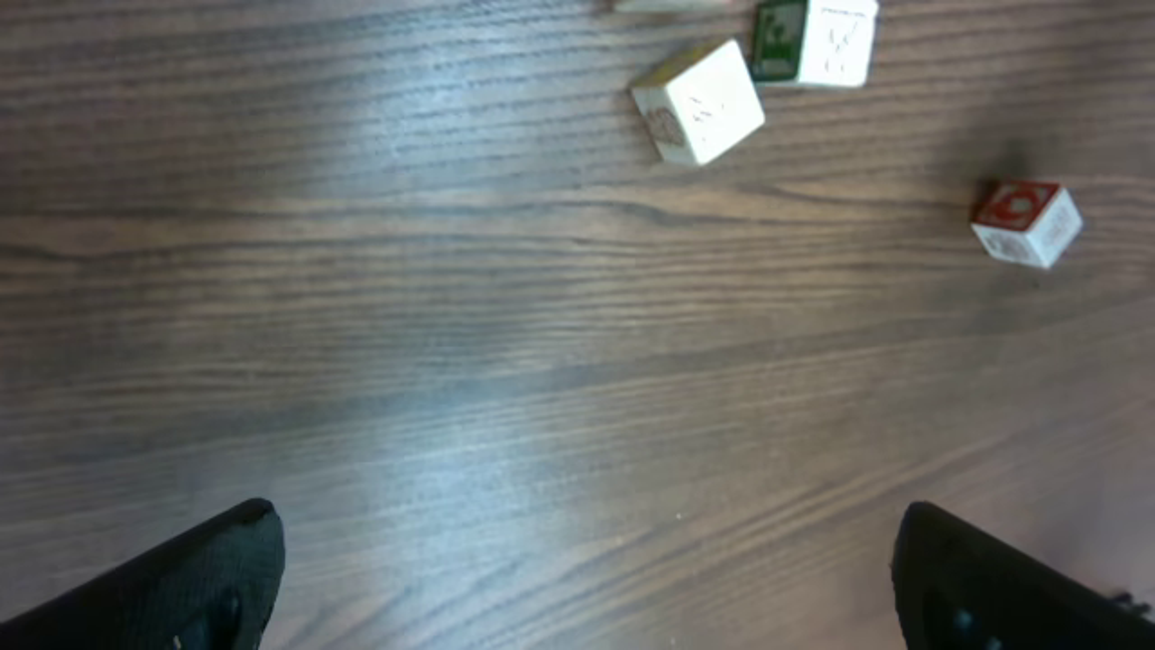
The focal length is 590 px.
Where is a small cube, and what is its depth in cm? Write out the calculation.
Location: (699, 105)
Edge pixels: (650, 129), (752, 81)
Size in the image = √((752 − 650)² + (129 − 81)²) = 113 px
Physical size ≈ 3.7 cm
Depth = focal length × physical size / size in the image = 590 × 3.7 / 113 = 19.3 cm
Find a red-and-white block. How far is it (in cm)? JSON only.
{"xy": [1029, 222], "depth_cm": 27.7}
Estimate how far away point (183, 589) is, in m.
0.071
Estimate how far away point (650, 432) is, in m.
0.269
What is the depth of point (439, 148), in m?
0.197
